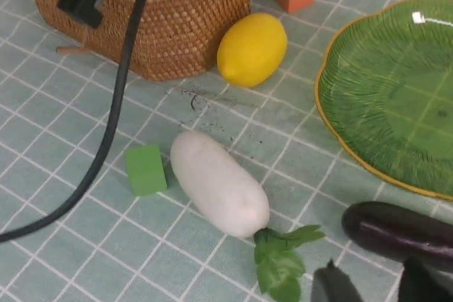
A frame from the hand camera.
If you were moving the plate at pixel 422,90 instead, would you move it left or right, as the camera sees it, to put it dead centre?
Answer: left
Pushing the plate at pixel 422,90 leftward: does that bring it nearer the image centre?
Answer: yes
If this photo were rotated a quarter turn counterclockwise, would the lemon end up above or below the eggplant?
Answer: below
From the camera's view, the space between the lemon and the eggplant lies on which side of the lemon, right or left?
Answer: right
